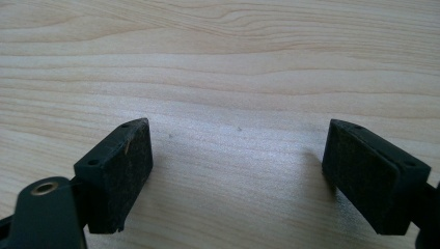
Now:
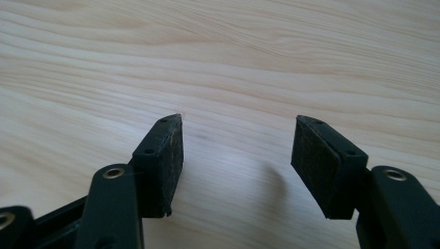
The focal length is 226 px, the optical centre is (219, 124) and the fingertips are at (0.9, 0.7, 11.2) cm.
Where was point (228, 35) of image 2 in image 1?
[169, 19]
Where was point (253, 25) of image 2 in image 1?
[199, 3]
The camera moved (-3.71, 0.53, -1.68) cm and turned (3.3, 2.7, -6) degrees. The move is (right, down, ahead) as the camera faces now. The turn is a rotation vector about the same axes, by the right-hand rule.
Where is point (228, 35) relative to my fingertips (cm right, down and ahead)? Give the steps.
In image 1: (169, 19)
Lens distortion: small
Without the rotation = (169, 19) rotated by (-3.3, -2.7, 6) degrees = (170, 28)
Disparity in x = 170 - 228 = -58 px
Pixels from centre = 170 - 219 = -49 px
Depth = (focal length × move right - pixels from centre × move ahead) / disparity = (226 × (-3.71) - (-49) × (-1.68)) / (-58) = (-838.46 - 82.32) / (-58) = -920.78 / (-58) = 15.9 cm
Right of the camera = (x - centre x) × depth / focal length = (228 - 219) × 15.9 / 226 = 0.6 cm
Down from the camera = (y - centre y) × depth / focal length = (35 - 124) × 15.9 / 226 = -6.3 cm
Offset = (right, down, depth) - fingertips = (0.6, -6.3, 15.9) - (0.9, 0.7, 11.2) = (-0.3, -7.0, 4.7) cm
If I closed now, would that point be between the fingertips? no
